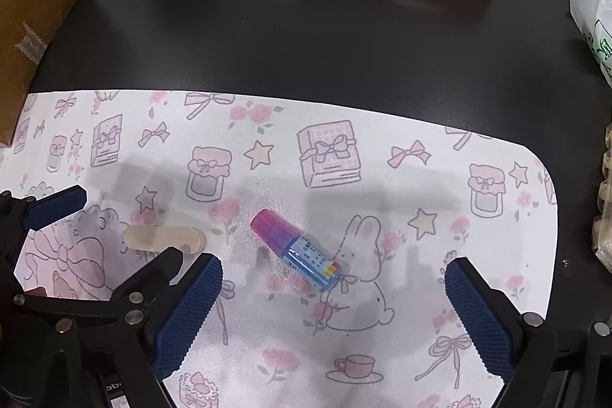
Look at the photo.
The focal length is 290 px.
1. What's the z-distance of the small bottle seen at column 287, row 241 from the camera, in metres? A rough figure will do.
Around 0.15 metres.
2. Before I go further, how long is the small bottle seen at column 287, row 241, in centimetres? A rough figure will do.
Around 6 centimetres.
